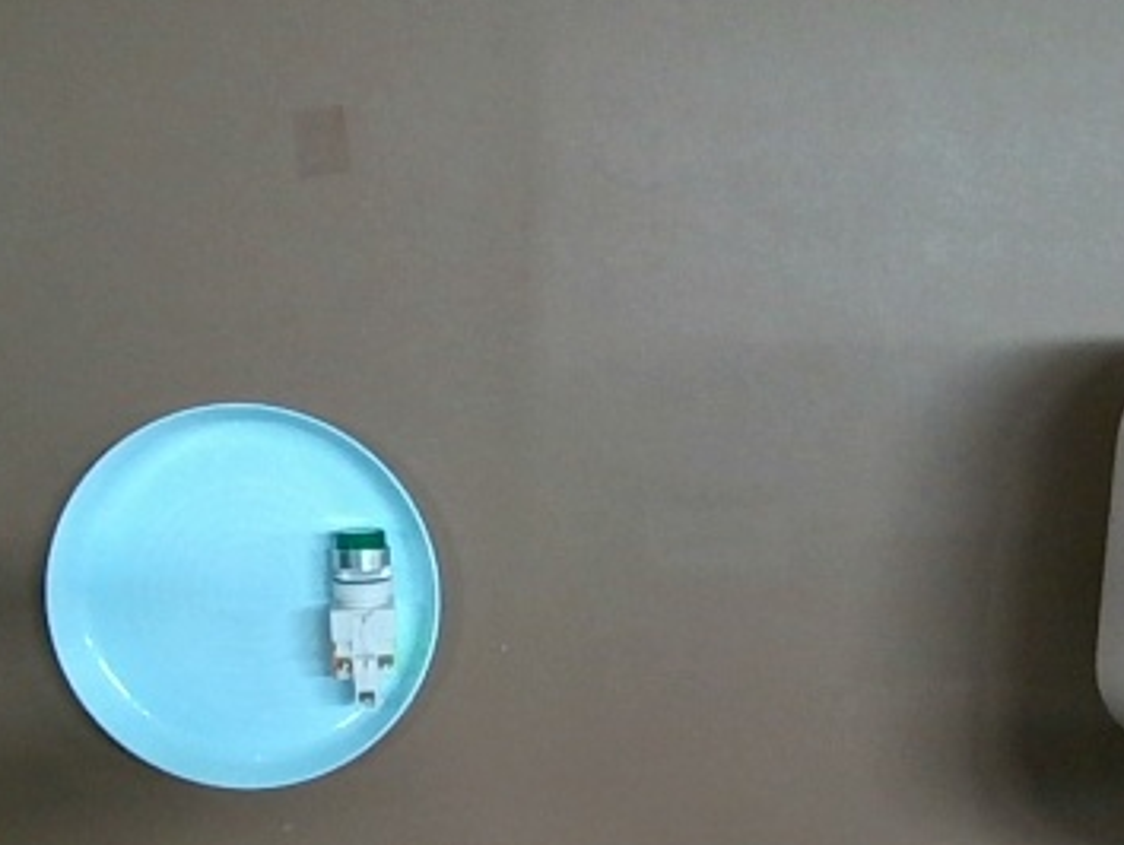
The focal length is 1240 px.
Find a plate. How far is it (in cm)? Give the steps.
Pixel: (163, 633)
Edges: (103, 455), (383, 736)
Apparent span = √((383 - 103)² + (736 - 455)²) = 397 px
True span ≈ 18.7 cm
Depth = focal length × true span / apparent span = 1240 × 18.7 / 397 = 58.4 cm
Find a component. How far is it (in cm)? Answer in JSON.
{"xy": [360, 630], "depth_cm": 56.4}
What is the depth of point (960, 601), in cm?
60.5
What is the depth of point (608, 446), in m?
0.589
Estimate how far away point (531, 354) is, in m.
0.582
